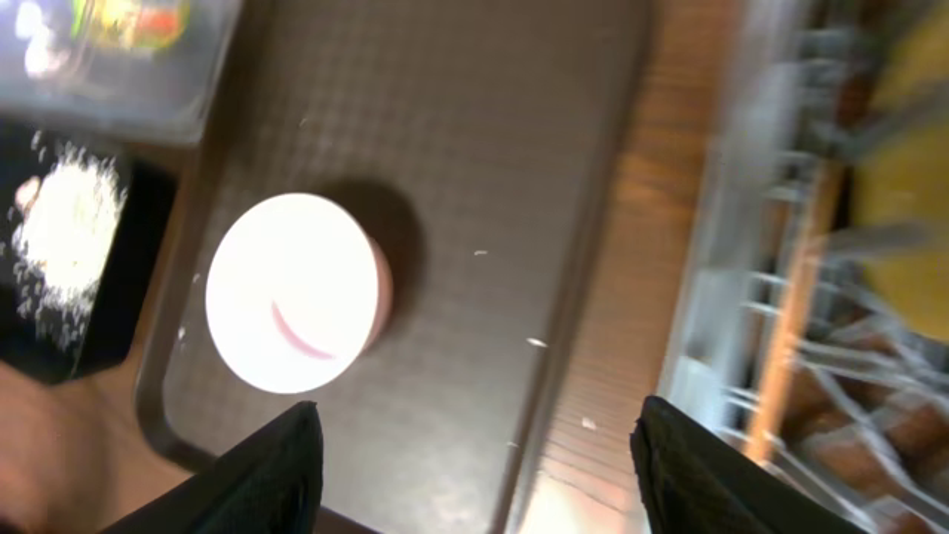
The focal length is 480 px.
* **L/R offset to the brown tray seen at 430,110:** 2.9 cm left
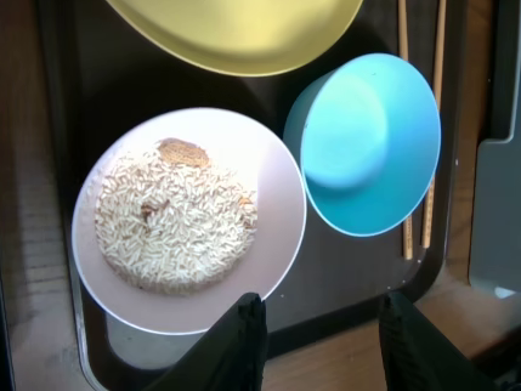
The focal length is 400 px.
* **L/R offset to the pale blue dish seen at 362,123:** 3.4 cm right
